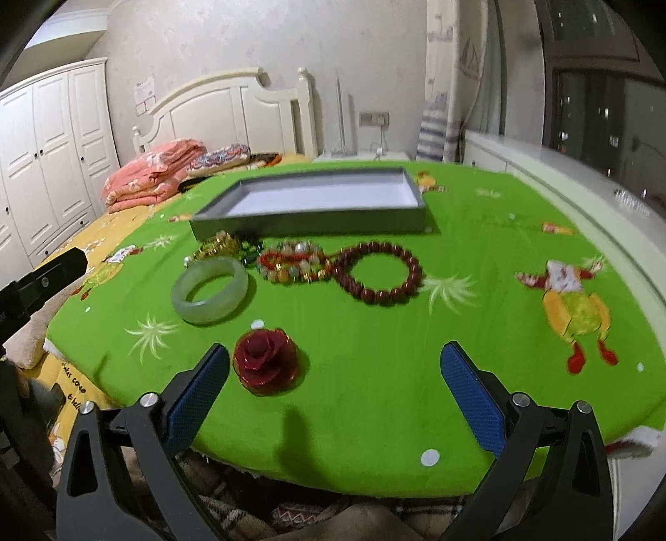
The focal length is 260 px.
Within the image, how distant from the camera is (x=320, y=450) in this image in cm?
11.4

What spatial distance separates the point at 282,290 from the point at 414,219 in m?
0.16

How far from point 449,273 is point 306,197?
25.0cm

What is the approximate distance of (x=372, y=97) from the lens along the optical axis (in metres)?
1.20

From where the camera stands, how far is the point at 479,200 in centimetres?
34.5

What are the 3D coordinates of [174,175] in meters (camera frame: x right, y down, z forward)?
(-0.950, -0.589, 1.222)

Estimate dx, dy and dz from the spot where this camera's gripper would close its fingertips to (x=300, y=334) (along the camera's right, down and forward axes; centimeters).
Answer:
(-2.6, 0.7, 5.2)

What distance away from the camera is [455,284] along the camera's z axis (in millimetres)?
206

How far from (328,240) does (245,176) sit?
412 mm

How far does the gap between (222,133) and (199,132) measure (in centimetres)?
20.2

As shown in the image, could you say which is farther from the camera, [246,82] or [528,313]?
[246,82]

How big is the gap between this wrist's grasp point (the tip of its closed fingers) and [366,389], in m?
0.04

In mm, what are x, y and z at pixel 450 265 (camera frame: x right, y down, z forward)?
(109, -9, 226)

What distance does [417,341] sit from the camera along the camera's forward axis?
0.543 feet

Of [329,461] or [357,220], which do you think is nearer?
[329,461]

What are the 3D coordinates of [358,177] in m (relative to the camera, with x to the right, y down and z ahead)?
(0.039, -0.161, 0.403)

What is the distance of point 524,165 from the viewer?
426 millimetres

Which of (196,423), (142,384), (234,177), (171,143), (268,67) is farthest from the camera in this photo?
(171,143)

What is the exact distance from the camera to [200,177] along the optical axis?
1.12 m

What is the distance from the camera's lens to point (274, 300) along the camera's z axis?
0.21 metres

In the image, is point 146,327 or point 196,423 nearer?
point 196,423

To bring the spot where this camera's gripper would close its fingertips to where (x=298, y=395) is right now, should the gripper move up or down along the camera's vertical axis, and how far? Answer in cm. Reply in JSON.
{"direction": "down", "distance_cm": 3.6}

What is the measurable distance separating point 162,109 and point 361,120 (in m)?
1.47

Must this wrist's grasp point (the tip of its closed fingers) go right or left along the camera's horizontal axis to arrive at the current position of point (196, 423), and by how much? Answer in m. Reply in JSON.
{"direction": "left", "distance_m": 0.051}

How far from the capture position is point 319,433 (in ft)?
0.40

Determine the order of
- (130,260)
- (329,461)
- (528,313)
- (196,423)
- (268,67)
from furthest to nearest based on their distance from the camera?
1. (268,67)
2. (130,260)
3. (528,313)
4. (329,461)
5. (196,423)

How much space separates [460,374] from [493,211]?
1.028ft
